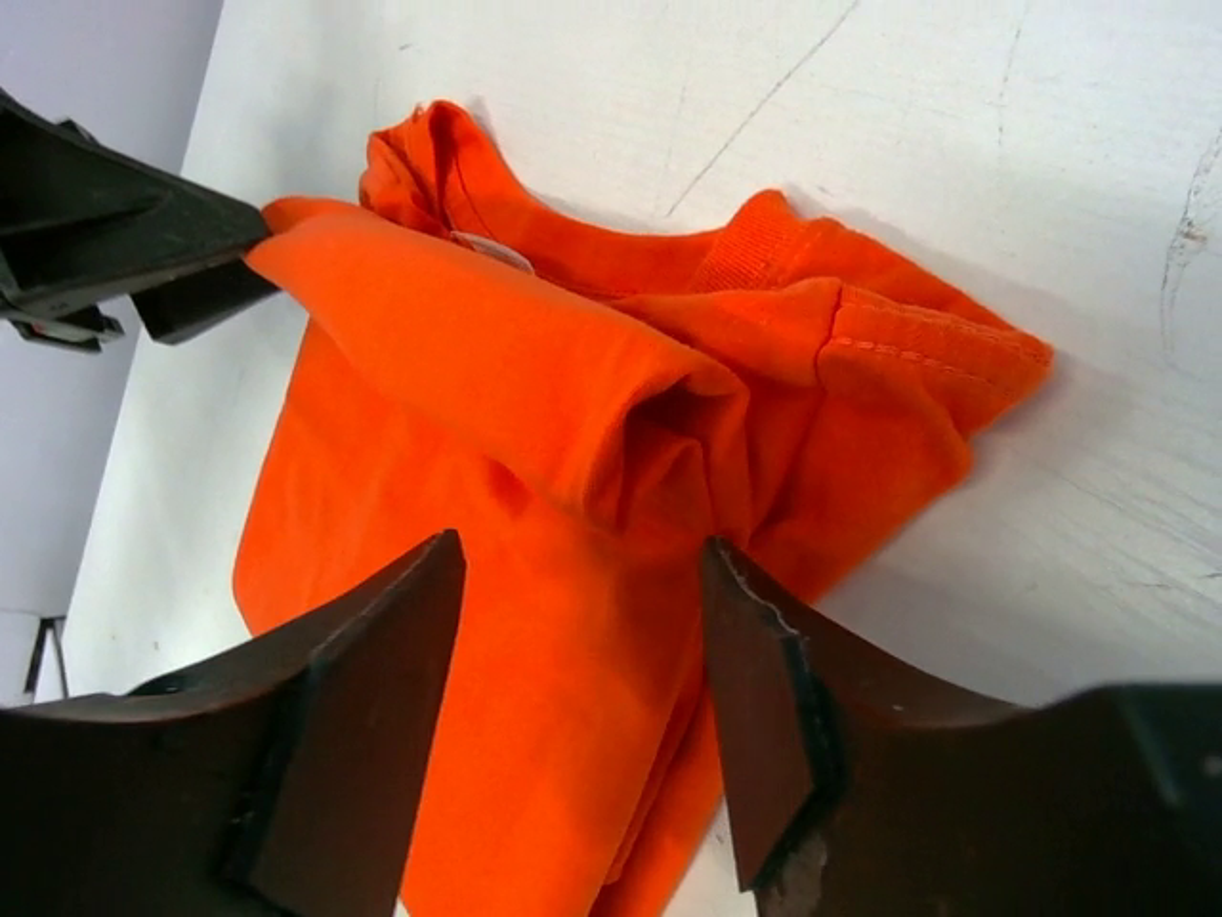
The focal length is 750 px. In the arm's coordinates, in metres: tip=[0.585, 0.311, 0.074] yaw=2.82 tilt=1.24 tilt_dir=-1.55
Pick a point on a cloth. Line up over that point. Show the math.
Cloth: pixel (766, 383)
Going straight down, the gripper lands at: (622, 557)
Error right in the image ~ 0.033 m
Error up in the image ~ 0.033 m
Image right, in the arm's axes = (cos(yaw), sin(yaw)) = (cos(2.82), sin(2.82)) = (-0.949, 0.316)
Image up, in the arm's axes = (-sin(yaw), cos(yaw)) = (-0.316, -0.949)
Move = error right * image right + error up * image up = 0.033 * (-0.949, 0.316) + 0.033 * (-0.316, -0.949) = (-0.042, -0.021) m
New position = tip + move = (0.585, 0.311) + (-0.042, -0.021) = (0.543, 0.290) m
Distance to move = sqrt((-0.042)**2 + (-0.021)**2) = 0.047 m
Already lined up (within 0.02 m)? 0.047 >= 0.02, so no
